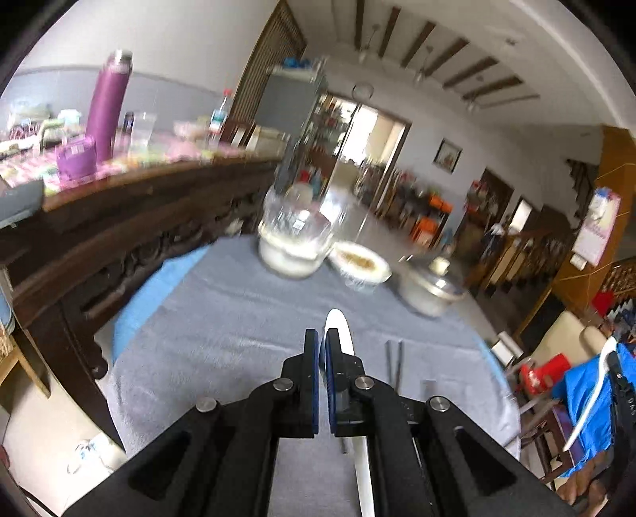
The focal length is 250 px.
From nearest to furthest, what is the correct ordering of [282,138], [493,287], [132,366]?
[132,366] < [282,138] < [493,287]

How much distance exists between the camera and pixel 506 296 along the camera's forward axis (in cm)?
252.6

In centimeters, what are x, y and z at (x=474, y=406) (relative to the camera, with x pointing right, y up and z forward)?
(33.1, -28.1, 37.8)

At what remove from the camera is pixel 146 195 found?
290mm

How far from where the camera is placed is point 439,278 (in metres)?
0.597

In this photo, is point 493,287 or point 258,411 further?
point 493,287

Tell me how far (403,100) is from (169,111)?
164.24 inches

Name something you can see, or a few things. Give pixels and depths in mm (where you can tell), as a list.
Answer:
- tall glass jar (296, 234)
- lidded steel pot (431, 286): 578 mm
- white bowl (360, 264): 727 mm

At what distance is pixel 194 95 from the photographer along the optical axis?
1.354 m

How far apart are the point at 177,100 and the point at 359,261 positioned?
1.724 metres

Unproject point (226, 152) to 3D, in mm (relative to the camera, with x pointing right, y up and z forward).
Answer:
(-265, 349, 612)

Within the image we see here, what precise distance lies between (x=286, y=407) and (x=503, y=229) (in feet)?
11.499

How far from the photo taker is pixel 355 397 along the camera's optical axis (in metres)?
0.075

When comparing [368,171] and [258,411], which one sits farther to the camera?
[368,171]

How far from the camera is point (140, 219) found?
0.992 ft

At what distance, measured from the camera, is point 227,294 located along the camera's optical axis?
17.20 inches

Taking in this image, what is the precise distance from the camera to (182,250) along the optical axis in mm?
484

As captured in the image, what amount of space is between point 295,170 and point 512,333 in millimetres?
3500
